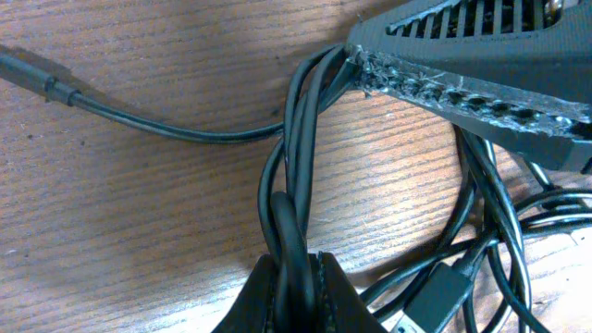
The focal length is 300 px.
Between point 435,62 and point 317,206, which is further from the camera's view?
point 317,206

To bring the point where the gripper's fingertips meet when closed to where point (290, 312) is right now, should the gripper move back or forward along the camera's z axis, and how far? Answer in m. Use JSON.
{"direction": "back", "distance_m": 0.034}

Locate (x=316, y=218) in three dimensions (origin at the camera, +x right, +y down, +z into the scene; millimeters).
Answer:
(8, 22, 127)

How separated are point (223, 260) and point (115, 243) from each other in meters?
0.040

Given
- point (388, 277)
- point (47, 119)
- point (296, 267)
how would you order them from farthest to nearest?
point (388, 277) > point (47, 119) > point (296, 267)

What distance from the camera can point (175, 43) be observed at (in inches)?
4.52

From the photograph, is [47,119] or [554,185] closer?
[47,119]

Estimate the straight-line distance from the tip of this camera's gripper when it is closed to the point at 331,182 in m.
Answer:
0.045

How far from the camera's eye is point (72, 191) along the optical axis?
10.7 cm

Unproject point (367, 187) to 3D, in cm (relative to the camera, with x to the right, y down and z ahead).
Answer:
(3.0, 0.9, 13.2)

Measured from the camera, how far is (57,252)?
107 millimetres

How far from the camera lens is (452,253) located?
0.135m

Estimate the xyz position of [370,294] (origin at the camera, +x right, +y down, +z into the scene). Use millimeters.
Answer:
(31, 54, 127)

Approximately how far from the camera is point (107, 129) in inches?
4.33

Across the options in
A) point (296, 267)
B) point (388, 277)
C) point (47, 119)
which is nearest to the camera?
point (296, 267)

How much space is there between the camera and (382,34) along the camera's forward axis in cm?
10.3

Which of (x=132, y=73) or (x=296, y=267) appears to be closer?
(x=296, y=267)

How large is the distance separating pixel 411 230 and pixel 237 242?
7.8 centimetres

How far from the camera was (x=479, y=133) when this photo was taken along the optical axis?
0.390 feet

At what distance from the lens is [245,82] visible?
12.1 cm

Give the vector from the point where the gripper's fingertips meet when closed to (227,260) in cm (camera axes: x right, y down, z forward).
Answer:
(-2.7, 0.4, 2.4)

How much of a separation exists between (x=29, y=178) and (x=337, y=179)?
4.49 inches

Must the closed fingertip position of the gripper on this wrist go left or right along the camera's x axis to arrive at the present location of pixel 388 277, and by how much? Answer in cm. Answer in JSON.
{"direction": "right", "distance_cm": 4.0}

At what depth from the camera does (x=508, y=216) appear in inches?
5.08

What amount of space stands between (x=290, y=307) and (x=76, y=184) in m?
0.094

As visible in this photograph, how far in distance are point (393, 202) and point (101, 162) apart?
119 mm

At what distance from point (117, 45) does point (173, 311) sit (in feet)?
0.337
